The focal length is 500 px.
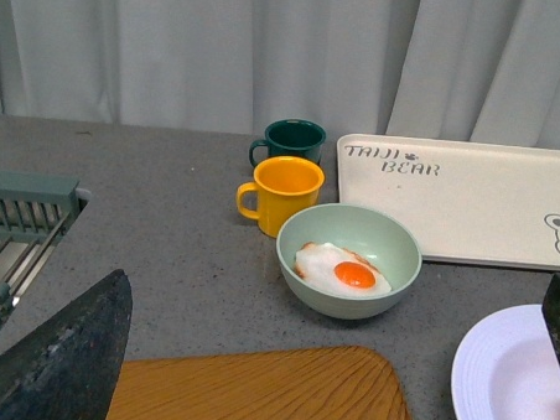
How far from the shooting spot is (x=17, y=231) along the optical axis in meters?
0.649

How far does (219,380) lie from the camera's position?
390mm

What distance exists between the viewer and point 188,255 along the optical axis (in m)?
0.529

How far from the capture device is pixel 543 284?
20.43 inches

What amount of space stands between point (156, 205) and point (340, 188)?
0.753 feet

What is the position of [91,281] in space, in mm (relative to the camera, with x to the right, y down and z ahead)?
(-187, 71, 492)

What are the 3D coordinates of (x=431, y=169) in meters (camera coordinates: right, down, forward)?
(0.216, -0.058, 0.700)

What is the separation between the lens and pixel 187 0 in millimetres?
657

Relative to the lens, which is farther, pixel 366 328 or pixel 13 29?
pixel 13 29

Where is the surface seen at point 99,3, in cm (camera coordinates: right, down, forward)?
(-25.2, -29.0, 68.5)

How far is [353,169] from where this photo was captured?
2.266 ft

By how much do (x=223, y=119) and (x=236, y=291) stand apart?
1.152 ft

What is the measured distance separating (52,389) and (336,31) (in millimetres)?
652

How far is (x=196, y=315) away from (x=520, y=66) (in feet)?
1.764

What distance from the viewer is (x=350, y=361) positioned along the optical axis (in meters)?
0.413

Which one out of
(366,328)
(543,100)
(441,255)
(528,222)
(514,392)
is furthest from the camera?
(543,100)

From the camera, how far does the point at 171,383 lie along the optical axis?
38.6cm

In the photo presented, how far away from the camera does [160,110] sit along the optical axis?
761mm

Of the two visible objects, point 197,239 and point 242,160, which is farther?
point 242,160

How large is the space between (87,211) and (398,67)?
45.9cm

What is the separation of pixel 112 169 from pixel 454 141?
499mm

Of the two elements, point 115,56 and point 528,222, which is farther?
point 115,56

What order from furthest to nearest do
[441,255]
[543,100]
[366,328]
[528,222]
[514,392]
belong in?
[543,100], [528,222], [441,255], [366,328], [514,392]
